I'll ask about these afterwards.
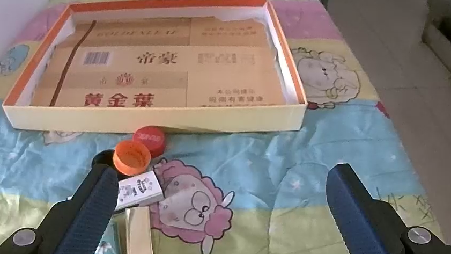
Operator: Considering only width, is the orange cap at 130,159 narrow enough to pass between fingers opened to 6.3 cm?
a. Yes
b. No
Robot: a
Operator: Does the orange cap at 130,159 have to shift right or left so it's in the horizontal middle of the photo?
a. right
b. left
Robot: a
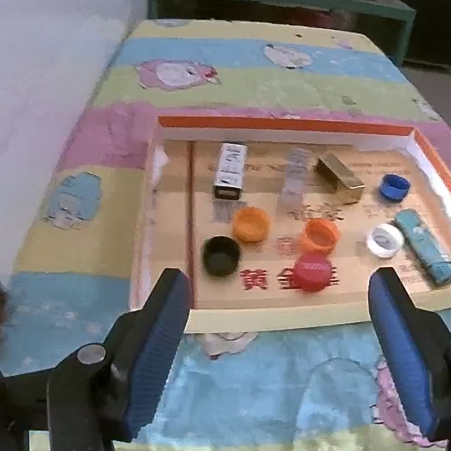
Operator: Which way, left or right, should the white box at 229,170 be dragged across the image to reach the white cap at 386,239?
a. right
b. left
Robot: a
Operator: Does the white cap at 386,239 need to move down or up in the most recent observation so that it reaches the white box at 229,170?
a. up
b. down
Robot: a
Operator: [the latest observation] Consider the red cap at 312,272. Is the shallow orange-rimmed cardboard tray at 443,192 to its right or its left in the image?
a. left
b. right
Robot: b
